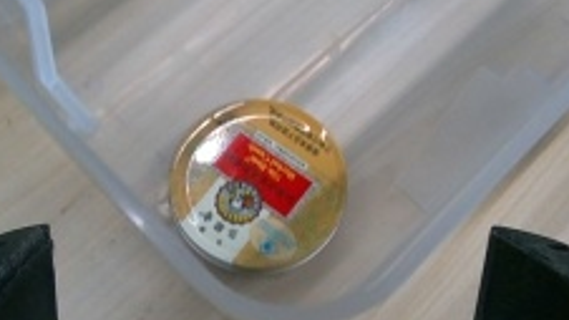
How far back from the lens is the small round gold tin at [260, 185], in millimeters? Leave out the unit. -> 212
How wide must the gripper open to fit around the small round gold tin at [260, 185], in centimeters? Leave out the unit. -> 6.7
